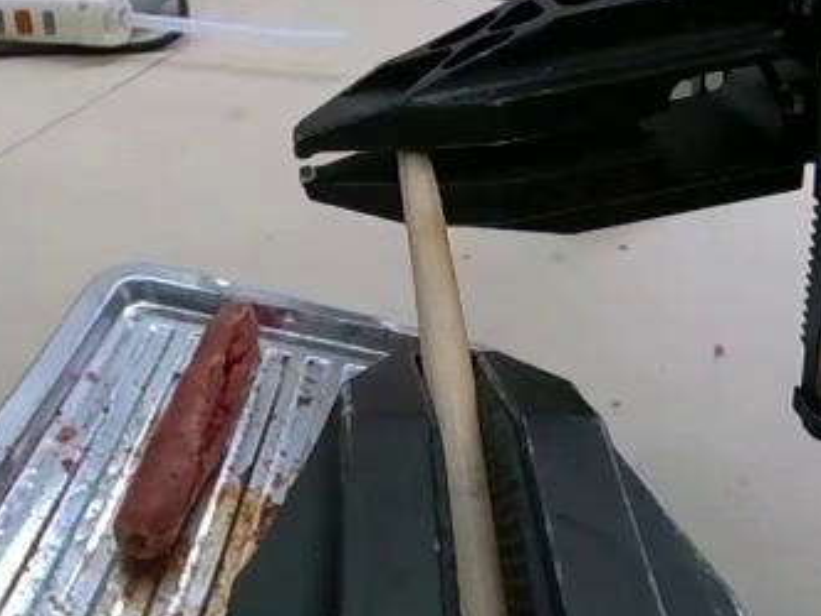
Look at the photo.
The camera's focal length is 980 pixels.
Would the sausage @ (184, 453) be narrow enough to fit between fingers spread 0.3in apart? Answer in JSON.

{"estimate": false}

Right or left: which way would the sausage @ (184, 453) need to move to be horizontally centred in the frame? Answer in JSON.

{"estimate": "right"}

